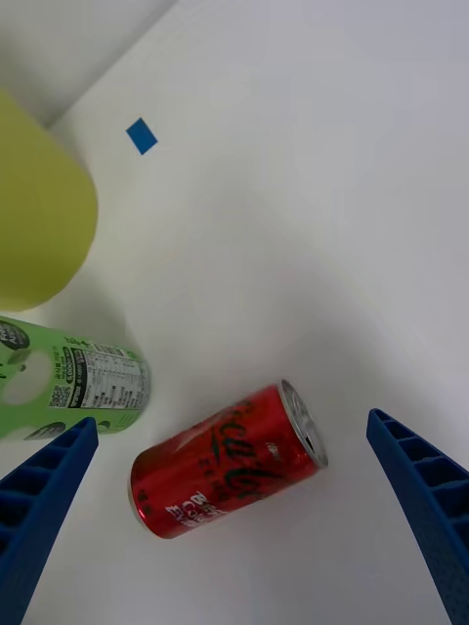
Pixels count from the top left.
the camera and pixel <453, 35> less than 20 centimeters apart?
no

How far is pixel <232, 315> from me, looking through this camera in cm? Round it. Just the number.
27

Would you say pixel <441, 471> is behind pixel <327, 184>, depth-wise, from the camera's view?
no

How far from the camera would you say pixel <34, 408> is in cm? Round it. Just the number.
19

Depth estimate for pixel <115, 341>, please. In cm, please. Round it. Just the number.
30

So how far away from us is pixel <89, 491> in this picture in cm? Round it. Just the number.
28

